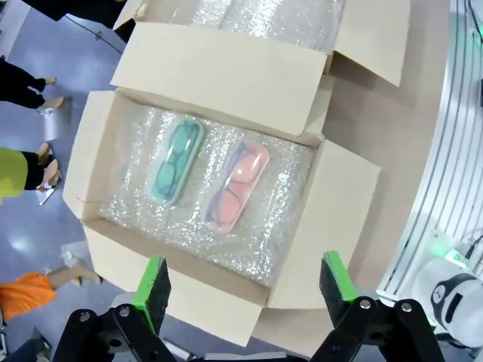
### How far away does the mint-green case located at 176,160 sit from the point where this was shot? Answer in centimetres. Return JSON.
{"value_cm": 49.0}

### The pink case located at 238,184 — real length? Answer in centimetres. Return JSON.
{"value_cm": 16.8}

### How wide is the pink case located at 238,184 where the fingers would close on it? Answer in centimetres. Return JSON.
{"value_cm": 4.9}

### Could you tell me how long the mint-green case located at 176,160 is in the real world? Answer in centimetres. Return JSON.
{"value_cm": 16.4}

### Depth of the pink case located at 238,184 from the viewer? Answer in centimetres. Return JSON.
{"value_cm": 47.5}

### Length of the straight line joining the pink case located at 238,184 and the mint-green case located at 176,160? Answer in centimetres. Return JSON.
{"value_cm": 12.3}

